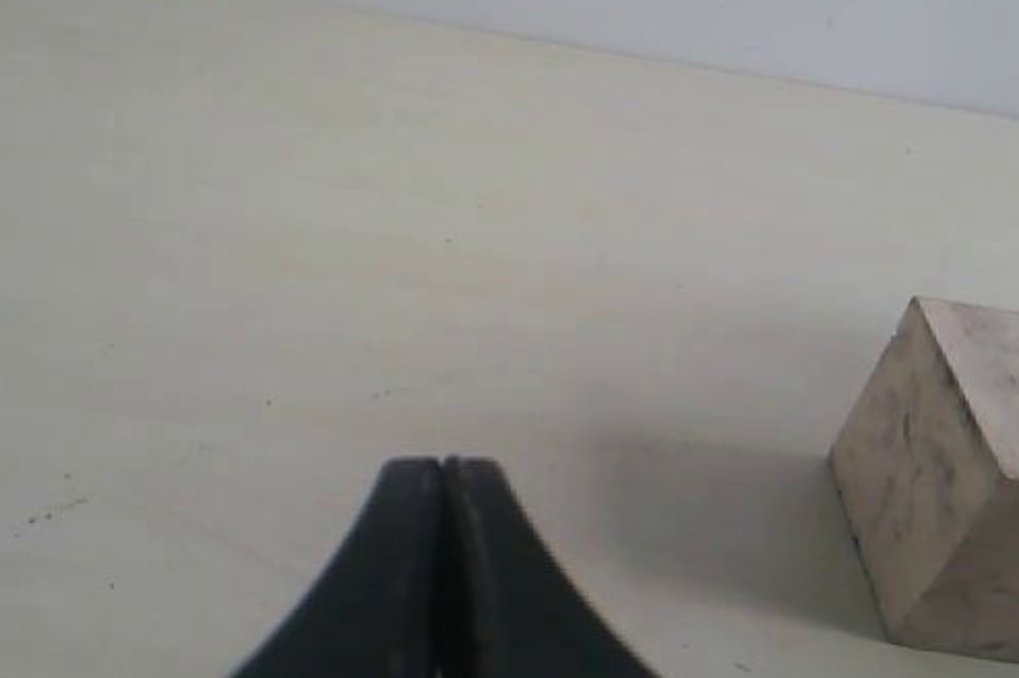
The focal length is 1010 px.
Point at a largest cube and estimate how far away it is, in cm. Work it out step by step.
Position in the image: (970, 447)
Endpoints: (968, 306), (968, 654)
Apparent size = 654 − 306 = 348 px
True size ≈ 10.4 cm
Distance from the camera = focal length × true size / apparent size = 1010 × 10.4 / 348 = 30.2 cm
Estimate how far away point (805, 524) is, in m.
0.347
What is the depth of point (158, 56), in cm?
57.6
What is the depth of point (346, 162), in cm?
50.7
